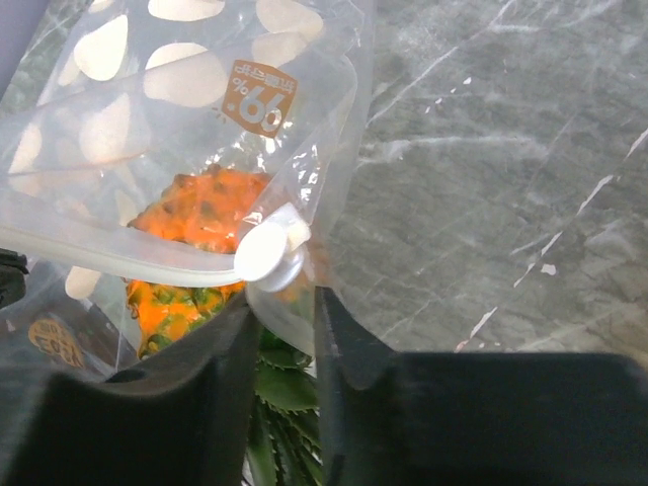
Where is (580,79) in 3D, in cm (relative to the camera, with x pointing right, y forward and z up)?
(15.1, 26.3, 9.6)

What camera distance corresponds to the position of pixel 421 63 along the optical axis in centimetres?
29.6

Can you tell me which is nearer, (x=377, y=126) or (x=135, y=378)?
(x=135, y=378)

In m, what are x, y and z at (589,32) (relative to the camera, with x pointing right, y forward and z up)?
(0.156, 0.262, 0.124)

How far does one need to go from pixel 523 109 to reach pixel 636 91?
5.8 centimetres

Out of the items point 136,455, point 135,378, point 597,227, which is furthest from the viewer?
point 597,227

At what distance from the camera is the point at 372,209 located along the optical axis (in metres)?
0.304

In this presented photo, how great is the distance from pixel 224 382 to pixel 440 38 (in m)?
0.283

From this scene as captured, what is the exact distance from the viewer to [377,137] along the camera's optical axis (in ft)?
1.000

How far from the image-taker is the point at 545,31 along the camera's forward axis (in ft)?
0.888

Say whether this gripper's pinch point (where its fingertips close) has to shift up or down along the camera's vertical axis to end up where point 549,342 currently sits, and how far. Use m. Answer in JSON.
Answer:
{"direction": "down", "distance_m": 0.041}

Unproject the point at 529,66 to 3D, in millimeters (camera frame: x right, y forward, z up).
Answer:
(126, 273, 109)

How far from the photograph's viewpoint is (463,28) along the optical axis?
0.944 ft

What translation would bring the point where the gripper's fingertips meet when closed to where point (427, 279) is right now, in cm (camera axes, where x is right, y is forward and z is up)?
(7.9, 14.0, -0.6)

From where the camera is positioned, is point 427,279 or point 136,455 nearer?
point 136,455

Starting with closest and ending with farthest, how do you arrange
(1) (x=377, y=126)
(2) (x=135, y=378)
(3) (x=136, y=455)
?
(3) (x=136, y=455) → (2) (x=135, y=378) → (1) (x=377, y=126)

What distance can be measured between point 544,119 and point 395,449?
283 millimetres

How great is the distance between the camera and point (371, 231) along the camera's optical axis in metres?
0.304

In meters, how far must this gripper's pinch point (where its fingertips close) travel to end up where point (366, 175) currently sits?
0.175

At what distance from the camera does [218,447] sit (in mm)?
71

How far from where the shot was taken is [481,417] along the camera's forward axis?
32mm

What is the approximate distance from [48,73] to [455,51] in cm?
39.3

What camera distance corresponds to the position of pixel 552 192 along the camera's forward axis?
0.266 m

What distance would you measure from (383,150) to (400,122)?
0.86 inches

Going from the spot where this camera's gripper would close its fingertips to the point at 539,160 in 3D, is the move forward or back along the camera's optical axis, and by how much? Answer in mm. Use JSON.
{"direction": "forward", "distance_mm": 120}

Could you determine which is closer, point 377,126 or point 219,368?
point 219,368

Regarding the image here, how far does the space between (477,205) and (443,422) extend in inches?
10.49
